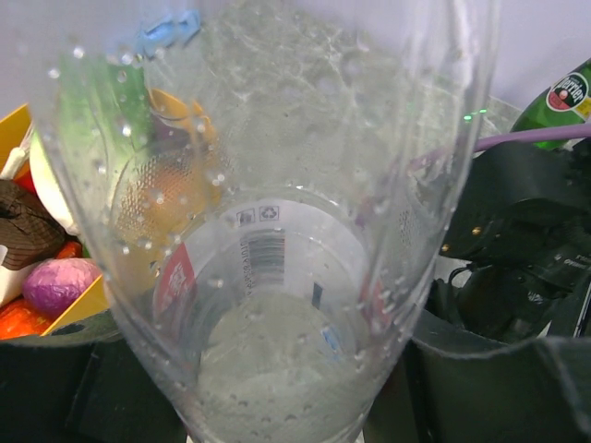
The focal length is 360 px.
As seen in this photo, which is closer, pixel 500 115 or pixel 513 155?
pixel 513 155

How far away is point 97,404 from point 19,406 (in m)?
0.02

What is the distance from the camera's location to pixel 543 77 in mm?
567

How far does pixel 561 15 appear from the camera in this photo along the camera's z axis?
501mm

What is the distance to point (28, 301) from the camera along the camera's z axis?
0.31m

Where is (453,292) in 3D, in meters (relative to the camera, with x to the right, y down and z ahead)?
(0.128, 0.055, 0.289)

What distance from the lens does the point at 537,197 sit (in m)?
0.17

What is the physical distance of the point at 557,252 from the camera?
8.30 inches

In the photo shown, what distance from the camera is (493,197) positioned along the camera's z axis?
0.578 ft

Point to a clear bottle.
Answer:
[278,232]

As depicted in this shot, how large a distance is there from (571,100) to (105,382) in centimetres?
53.5

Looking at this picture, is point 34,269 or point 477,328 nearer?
point 477,328

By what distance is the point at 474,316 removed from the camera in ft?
0.83

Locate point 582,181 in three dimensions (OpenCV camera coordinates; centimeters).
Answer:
(15.5, -2.3, 19.2)

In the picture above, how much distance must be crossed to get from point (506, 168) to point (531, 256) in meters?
0.07

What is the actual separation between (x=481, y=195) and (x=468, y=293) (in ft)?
0.35

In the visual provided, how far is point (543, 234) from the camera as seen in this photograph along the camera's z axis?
19.8cm

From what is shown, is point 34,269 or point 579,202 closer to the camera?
point 579,202
